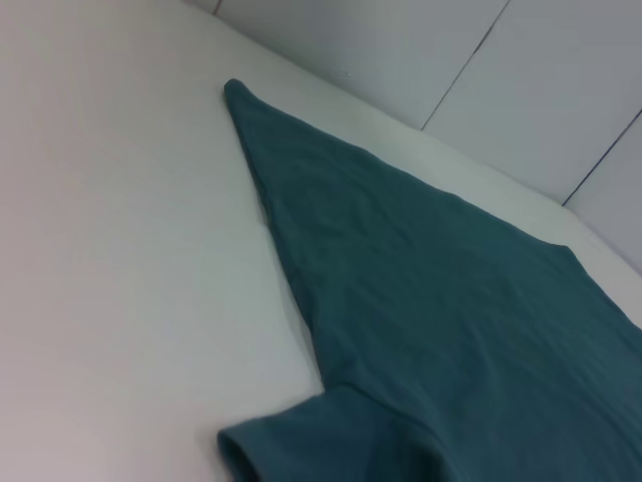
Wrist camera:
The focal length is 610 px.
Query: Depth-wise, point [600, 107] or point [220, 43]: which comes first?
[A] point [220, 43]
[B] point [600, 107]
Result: A
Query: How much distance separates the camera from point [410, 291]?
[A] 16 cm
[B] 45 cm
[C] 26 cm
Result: B
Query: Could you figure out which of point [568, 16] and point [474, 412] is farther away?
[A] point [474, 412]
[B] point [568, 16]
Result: B
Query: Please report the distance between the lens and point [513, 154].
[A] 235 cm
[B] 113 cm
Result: B
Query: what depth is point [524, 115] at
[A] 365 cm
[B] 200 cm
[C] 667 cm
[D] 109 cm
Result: D
